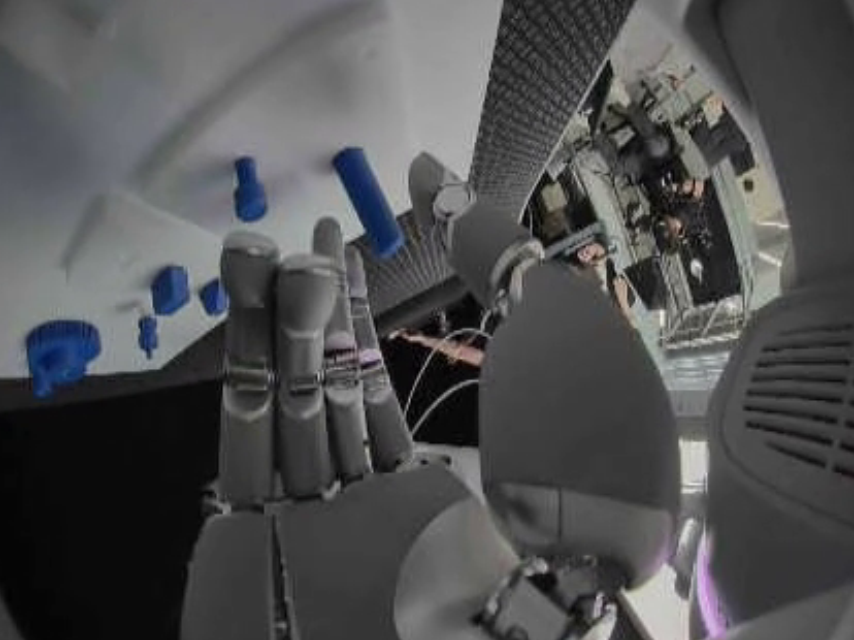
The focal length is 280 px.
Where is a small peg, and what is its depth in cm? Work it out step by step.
Location: (248, 188)
Edges: (250, 157), (250, 221)
Size in pixels = 221 - 157 = 64 px
Actual size: about 2.2 cm
Depth = focal length * actual size / size in pixels = 280 * 2.2 / 64 = 9.6 cm
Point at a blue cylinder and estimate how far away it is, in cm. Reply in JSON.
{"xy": [366, 201], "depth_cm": 12.2}
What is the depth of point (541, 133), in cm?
21.2
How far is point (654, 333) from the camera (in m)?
2.468
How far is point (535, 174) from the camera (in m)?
0.299
